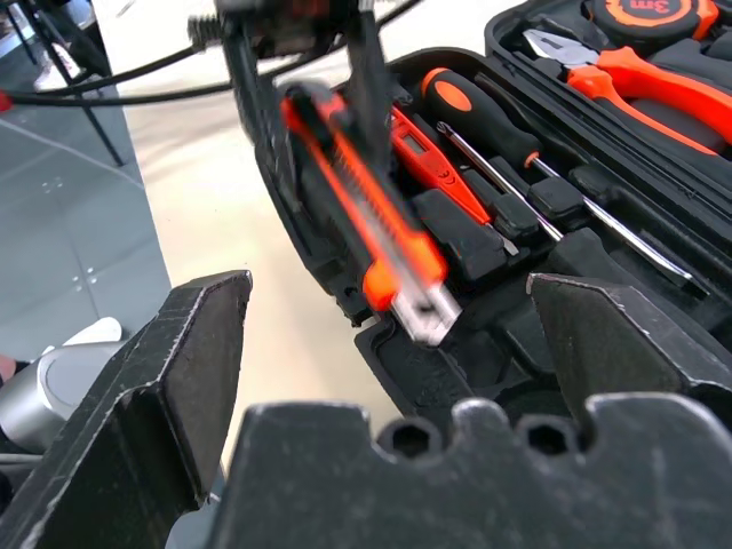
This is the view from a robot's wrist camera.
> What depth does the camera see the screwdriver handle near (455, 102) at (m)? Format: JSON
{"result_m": 0.242}
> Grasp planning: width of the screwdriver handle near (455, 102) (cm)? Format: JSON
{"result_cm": 2.4}
